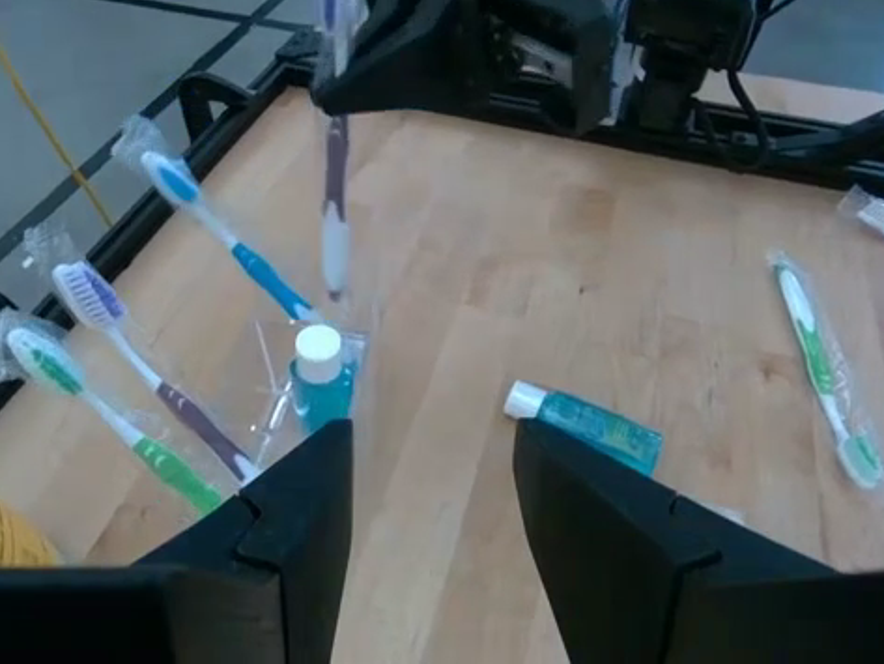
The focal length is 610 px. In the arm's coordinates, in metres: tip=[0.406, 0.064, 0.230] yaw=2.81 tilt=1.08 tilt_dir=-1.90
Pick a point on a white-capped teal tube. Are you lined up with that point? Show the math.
White-capped teal tube: at (316, 358)
Going straight down, the gripper lands: below the picture
Offset right in the picture ≈ -0.039 m
Offset up in the picture ≈ 0.126 m
Picture right, in the arm's axes = (cos(yaw), sin(yaw)) = (cos(2.81), sin(2.81)) = (-0.946, 0.326)
Picture up, in the arm's axes = (-sin(yaw), cos(yaw)) = (-0.326, -0.946)
Move = offset right * picture right + offset up * picture up = -0.039 * (-0.946, 0.326) + 0.126 * (-0.326, -0.946) = (-0.004, -0.132) m
New position = tip + move = (0.406, 0.064) + (-0.004, -0.132) = (0.402, -0.068) m
Length of the move = sqrt((-0.004)^2 + (-0.132)^2) = 0.132 m
Lined up (within 0.02 m)? 0.132 >= 0.02, so no
